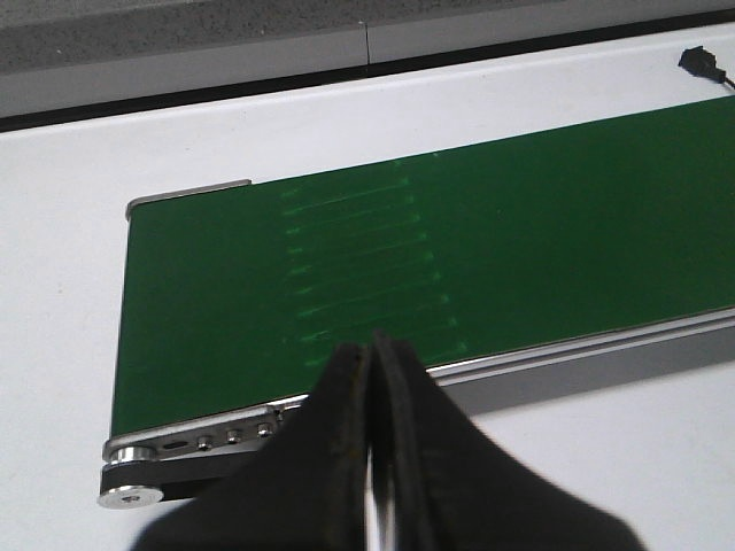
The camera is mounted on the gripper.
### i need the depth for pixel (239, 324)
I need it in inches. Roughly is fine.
About 12 in

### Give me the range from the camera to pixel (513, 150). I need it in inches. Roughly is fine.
About 14 in

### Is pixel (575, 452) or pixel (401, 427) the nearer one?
Pixel (401, 427)

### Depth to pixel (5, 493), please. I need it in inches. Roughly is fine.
About 13 in

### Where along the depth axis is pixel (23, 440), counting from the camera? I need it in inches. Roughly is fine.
About 13 in

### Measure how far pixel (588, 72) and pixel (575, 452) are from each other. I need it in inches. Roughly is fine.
About 14 in

